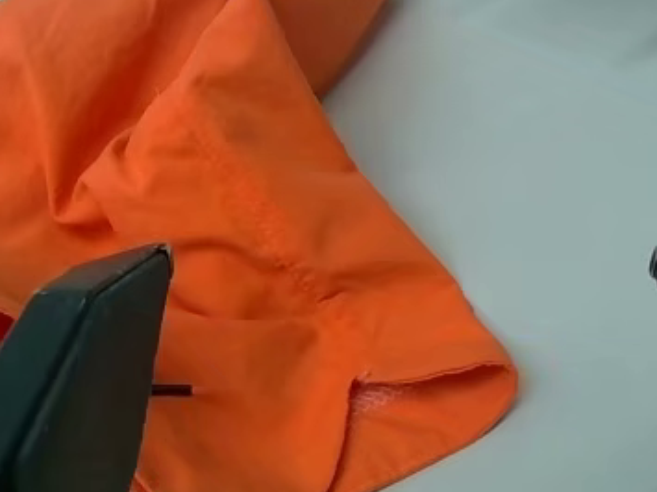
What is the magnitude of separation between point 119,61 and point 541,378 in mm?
177

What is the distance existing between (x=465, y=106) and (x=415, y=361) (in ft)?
0.344

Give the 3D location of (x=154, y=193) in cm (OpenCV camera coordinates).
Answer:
(-5.3, -1.6, 22.3)

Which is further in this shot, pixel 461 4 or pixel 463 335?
pixel 461 4

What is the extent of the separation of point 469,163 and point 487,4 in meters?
0.084

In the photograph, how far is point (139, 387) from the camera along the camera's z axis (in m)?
0.090

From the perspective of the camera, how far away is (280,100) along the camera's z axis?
0.742 ft

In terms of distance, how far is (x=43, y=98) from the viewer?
0.250 m

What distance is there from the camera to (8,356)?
7.0 cm

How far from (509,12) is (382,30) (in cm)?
5.1

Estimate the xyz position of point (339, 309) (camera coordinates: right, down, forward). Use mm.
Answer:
(3, 18, 210)

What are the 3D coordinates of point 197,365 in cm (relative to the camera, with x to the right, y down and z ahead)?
(-3.5, 3.2, 19.9)

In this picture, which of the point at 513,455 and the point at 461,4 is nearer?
the point at 513,455

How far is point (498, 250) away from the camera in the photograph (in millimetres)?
214

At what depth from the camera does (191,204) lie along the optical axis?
22.0 centimetres

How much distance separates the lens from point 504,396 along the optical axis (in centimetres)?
18.4

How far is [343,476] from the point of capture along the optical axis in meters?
0.184

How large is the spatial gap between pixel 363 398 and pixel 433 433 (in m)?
0.021

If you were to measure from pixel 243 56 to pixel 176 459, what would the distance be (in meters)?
0.117

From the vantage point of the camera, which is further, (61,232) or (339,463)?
(61,232)

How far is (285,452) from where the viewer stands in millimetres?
189
